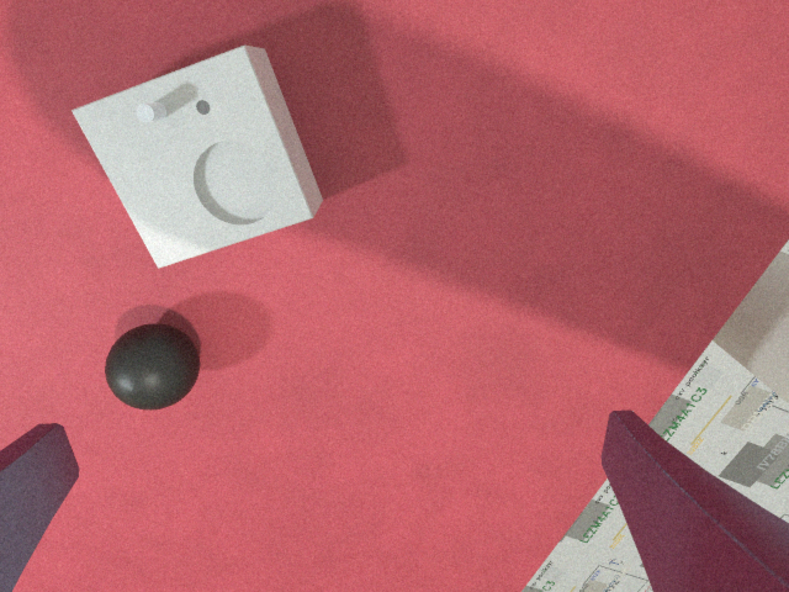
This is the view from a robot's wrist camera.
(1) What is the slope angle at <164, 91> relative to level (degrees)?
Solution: 0 deg
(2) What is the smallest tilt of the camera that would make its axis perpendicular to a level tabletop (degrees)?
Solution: 24 deg
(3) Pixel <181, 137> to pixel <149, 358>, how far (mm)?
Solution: 99 mm
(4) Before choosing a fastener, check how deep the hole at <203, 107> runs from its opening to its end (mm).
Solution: 3 mm
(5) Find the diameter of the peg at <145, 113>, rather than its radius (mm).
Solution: 6 mm
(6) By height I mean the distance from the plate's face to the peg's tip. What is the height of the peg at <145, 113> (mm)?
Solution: 11 mm
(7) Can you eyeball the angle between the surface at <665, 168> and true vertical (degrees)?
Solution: 90 deg
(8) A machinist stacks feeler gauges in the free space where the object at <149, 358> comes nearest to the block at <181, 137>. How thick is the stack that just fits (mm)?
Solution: 37 mm
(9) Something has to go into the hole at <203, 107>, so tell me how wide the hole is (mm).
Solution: 5 mm
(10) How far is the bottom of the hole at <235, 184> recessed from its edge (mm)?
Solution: 3 mm
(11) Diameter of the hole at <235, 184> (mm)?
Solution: 33 mm
